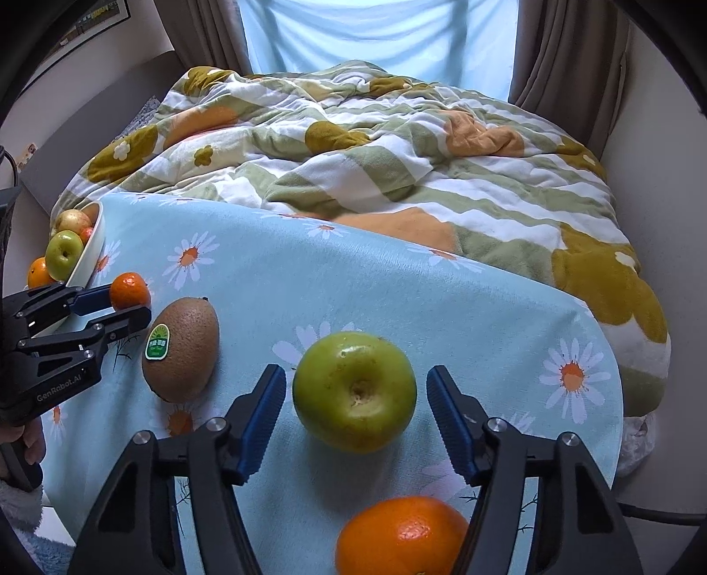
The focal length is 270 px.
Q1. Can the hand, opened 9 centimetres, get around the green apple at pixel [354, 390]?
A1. Yes.

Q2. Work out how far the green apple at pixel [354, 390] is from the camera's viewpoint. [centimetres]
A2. 9.4 centimetres.

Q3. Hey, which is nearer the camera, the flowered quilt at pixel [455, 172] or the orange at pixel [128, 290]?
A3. The orange.

